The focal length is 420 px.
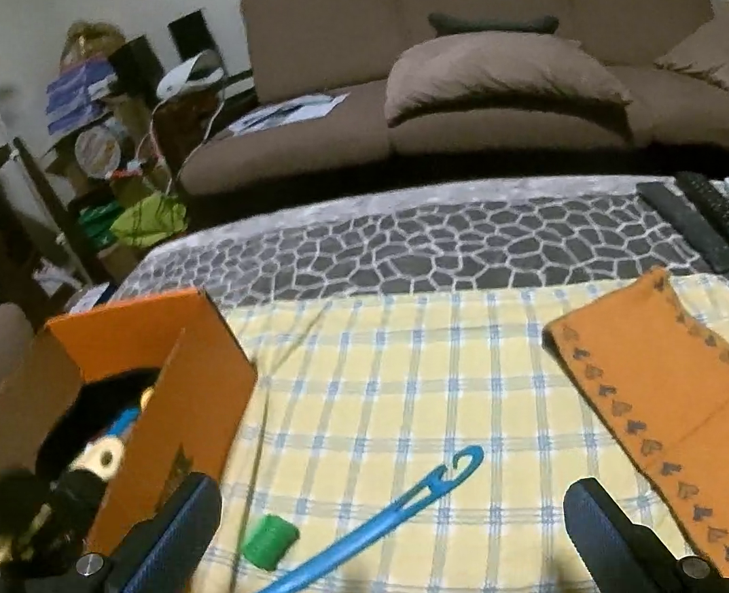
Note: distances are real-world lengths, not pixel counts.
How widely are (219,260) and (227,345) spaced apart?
0.838 ft

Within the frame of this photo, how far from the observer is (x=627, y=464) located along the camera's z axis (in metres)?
0.193

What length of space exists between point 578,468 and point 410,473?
3.98 inches

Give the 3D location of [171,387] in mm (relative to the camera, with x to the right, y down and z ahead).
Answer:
(-113, 49, 221)

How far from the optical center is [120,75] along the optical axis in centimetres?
135.4

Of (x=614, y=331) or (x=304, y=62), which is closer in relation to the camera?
(x=614, y=331)

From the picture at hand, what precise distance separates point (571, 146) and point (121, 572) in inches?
38.14

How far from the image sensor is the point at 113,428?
29.3cm

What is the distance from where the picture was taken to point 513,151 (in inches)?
33.24

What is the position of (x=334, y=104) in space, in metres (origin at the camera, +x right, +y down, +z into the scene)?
(-0.086, -0.522, 1.048)

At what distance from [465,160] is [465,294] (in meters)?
0.652

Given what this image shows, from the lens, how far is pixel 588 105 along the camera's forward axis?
73.7 cm

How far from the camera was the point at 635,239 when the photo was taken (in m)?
0.348

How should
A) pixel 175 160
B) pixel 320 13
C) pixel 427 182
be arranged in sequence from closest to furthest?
pixel 427 182 → pixel 175 160 → pixel 320 13

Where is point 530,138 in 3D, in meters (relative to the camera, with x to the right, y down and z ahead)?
(0.348, -0.351, 0.808)

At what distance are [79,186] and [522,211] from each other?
1811 mm

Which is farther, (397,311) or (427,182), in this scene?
(427,182)

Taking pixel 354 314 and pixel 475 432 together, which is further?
pixel 354 314

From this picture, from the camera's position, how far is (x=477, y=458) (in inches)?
8.86

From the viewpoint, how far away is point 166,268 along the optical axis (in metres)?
0.553

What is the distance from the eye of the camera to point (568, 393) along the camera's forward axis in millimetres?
244

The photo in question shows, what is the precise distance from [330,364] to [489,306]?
0.133 meters

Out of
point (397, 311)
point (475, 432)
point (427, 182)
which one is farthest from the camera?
point (427, 182)
